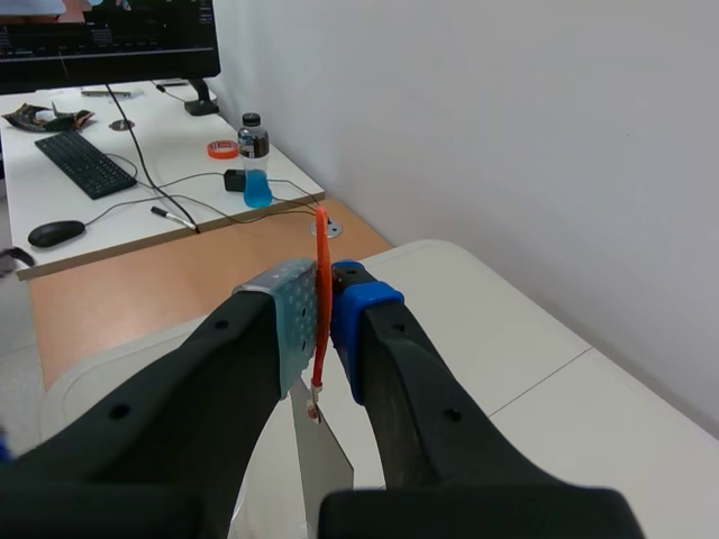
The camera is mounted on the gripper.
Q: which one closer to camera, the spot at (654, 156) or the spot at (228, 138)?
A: spot at (654, 156)
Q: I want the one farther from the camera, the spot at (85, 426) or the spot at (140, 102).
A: spot at (140, 102)
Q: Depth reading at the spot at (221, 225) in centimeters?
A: 103.1
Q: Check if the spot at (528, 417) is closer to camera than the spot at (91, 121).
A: yes
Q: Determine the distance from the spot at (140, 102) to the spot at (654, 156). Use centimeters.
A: 157.8
